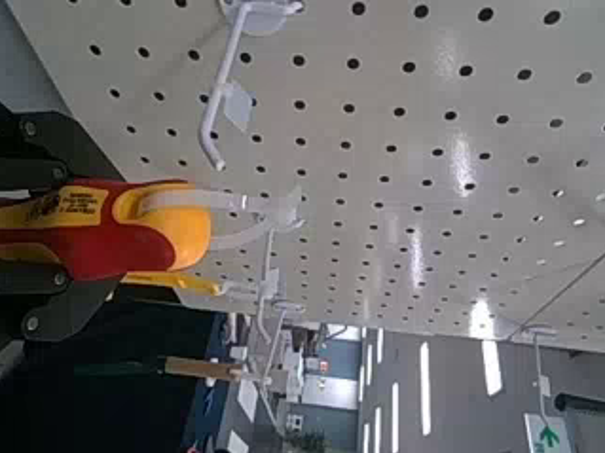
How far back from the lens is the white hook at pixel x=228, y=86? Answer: 163 millimetres
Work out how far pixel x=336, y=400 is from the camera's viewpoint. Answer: 3398 millimetres
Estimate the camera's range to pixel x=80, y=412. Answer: 1411 millimetres
